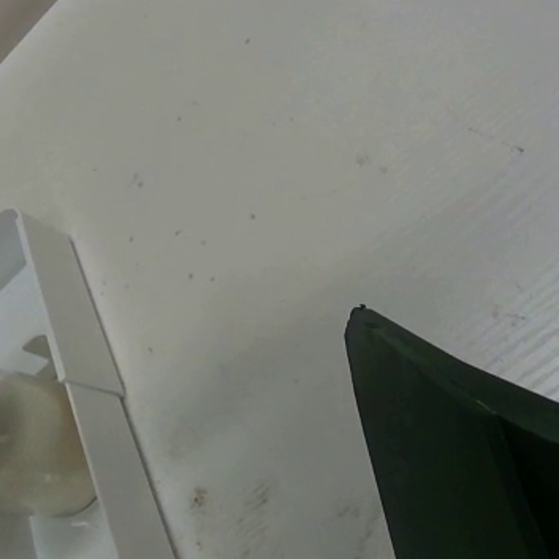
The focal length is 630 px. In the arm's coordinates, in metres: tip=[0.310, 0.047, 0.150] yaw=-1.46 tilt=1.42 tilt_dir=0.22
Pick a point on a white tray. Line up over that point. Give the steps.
White tray: at (78, 550)
Going straight down, the gripper lands at: (386, 425)
Offset right in the image ≈ -0.159 m
Offset up in the image ≈ -0.038 m
Image right, in the arm's axes = (cos(yaw), sin(yaw)) = (cos(-1.46), sin(-1.46)) = (0.111, -0.994)
Image up, in the arm's axes = (-sin(yaw), cos(yaw)) = (0.994, 0.111)
Move = offset right × image right + offset up × image up = -0.159 × (0.111, -0.994) + (-0.038) × (0.994, 0.111) = (-0.055, 0.154) m
Target = tip + move = (0.310, 0.047) + (-0.055, 0.154) = (0.255, 0.201) m
Distance to move = √((-0.055)² + 0.154²) = 0.164 m
Lined up before the move (within 0.02 m)? 0.164 ≥ 0.02, so no
